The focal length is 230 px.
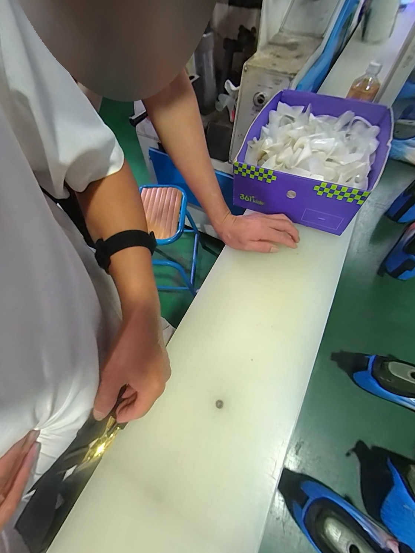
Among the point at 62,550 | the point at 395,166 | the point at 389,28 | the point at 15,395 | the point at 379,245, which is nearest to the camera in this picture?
the point at 15,395

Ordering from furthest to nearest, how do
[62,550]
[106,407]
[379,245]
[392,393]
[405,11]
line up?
[405,11] → [379,245] → [392,393] → [62,550] → [106,407]

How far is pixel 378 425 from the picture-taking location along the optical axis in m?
0.385

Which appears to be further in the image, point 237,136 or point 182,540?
point 237,136

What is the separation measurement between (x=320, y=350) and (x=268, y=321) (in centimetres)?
11.7

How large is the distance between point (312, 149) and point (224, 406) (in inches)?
21.36

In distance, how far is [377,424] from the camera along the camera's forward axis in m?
0.386

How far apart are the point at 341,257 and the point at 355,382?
0.232 m

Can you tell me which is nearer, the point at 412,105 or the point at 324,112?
the point at 324,112

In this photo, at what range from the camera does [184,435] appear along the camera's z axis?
1.156 ft

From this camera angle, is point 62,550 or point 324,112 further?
point 324,112

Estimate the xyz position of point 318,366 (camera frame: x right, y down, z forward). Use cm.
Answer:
(20.5, 16.6, 42.6)

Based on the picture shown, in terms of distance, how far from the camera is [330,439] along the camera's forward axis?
0.379 m

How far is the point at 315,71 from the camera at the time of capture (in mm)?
741

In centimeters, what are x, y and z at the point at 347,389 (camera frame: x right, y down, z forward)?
(24.8, 20.1, 41.1)

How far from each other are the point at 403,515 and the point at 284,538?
157 millimetres

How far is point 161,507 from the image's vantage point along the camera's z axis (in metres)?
0.321

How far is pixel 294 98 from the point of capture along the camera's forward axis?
0.578m

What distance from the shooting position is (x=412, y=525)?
28.6cm

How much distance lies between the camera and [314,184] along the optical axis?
0.428 m

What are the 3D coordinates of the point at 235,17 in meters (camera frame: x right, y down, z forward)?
(0.101, -0.943, 0.844)

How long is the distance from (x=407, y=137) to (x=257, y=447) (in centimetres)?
81.2

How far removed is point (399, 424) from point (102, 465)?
1.550ft
